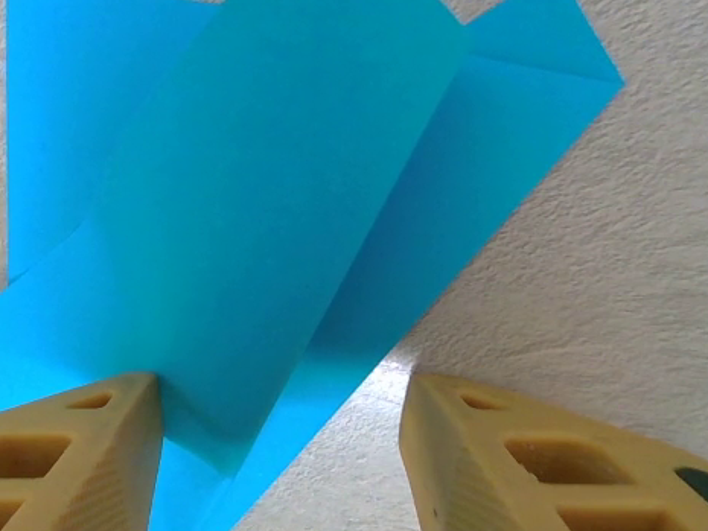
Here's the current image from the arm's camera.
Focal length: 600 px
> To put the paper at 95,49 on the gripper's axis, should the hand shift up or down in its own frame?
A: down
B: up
B
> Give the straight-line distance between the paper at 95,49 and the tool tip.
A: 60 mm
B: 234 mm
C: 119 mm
A
